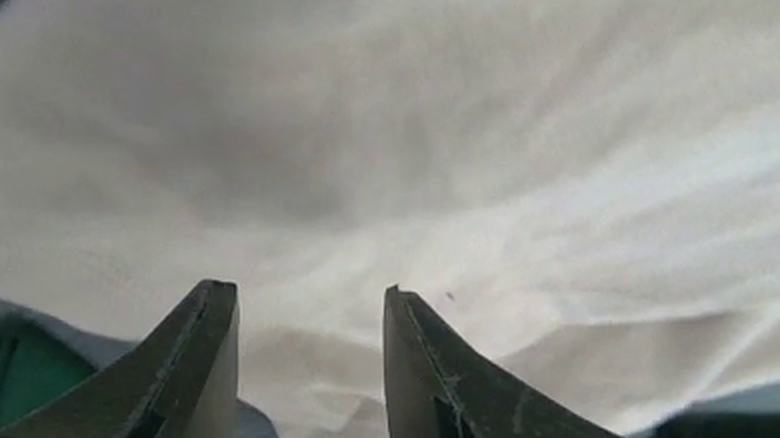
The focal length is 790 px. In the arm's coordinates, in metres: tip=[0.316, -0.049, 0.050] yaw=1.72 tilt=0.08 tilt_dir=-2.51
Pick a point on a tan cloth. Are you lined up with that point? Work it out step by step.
Tan cloth: pixel (549, 25)
Where the gripper would land: (311, 230)
Offset right in the image ≈ 0.040 m
Offset up in the image ≈ 0.048 m
Image right, in the arm's axes = (cos(yaw), sin(yaw)) = (cos(1.72), sin(1.72)) = (-0.149, 0.989)
Image up, in the arm's axes = (-sin(yaw), cos(yaw)) = (-0.989, -0.149)
Move = offset right × image right + offset up × image up = 0.040 × (-0.149, 0.989) + 0.048 × (-0.989, -0.149) = (-0.053, 0.032) m
Target = tip + move = (0.316, -0.049) + (-0.053, 0.032) = (0.263, -0.017) m
Length of the move = √((-0.053)² + 0.032²) = 0.062 m
Lined up (within 0.02 m)? 0.062 ≥ 0.02, so no
